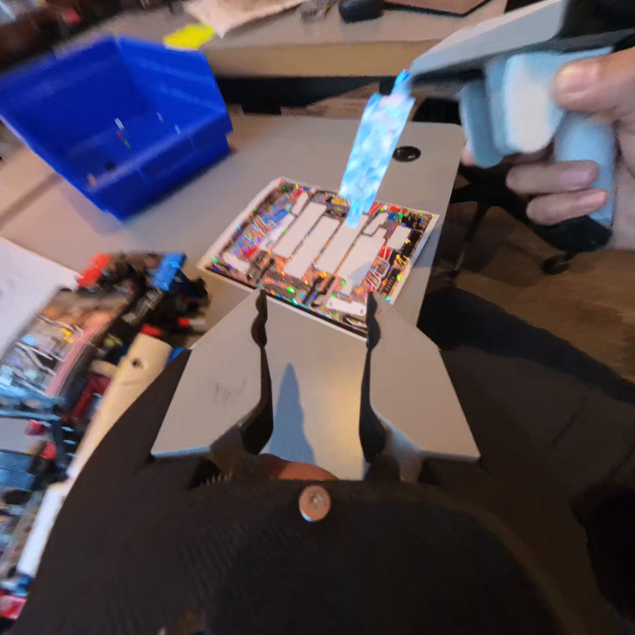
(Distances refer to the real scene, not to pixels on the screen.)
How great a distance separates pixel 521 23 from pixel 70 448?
0.319m

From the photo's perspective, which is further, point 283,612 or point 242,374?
point 242,374

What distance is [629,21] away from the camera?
0.120 m

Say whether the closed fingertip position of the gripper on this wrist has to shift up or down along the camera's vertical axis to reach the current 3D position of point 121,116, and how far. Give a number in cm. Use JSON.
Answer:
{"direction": "up", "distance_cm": 34.8}

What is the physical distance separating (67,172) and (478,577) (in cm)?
42.6

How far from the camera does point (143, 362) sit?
187 mm

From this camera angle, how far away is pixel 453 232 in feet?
3.624

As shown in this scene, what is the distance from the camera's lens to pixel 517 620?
0.038 m

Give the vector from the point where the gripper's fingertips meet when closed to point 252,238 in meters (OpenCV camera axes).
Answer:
(-0.072, -0.073, 0.142)

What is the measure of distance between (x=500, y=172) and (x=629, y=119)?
2.240 feet

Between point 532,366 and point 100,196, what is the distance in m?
0.503

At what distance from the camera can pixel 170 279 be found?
21.5cm

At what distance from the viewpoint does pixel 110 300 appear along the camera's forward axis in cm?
19.2

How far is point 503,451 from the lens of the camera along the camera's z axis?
0.062 meters

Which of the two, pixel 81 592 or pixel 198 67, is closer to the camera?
pixel 81 592

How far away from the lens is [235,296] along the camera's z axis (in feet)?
0.848

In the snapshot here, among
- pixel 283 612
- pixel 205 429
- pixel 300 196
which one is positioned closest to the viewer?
pixel 283 612

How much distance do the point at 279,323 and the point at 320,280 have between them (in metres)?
0.057

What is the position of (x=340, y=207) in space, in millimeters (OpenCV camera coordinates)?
(25, -124, 300)

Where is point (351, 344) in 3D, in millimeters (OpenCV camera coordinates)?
(27, 22, 217)

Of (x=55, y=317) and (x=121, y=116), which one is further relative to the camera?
(x=121, y=116)

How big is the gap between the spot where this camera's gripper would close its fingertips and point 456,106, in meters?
0.433

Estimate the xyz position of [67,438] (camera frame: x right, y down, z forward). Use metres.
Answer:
(-0.143, 0.069, 0.153)

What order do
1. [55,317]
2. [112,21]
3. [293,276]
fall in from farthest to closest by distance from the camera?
[112,21] > [293,276] > [55,317]

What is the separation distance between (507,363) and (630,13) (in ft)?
0.816

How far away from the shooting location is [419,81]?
14.9cm

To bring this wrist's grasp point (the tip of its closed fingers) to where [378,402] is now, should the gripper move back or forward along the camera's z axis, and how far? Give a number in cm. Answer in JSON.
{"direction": "back", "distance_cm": 7.9}
